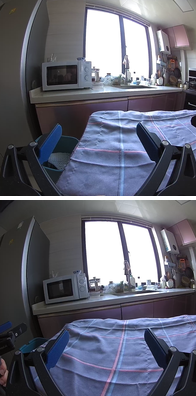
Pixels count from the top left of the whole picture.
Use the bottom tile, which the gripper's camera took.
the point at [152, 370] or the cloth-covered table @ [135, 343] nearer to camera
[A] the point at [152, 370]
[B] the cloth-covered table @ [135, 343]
A
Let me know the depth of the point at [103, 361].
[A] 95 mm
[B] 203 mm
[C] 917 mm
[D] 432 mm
B
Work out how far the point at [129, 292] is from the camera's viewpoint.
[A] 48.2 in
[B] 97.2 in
A
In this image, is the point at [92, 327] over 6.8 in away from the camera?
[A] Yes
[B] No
A
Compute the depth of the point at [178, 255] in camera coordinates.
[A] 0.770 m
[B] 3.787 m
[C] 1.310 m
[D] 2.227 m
C
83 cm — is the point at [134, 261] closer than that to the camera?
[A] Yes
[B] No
B
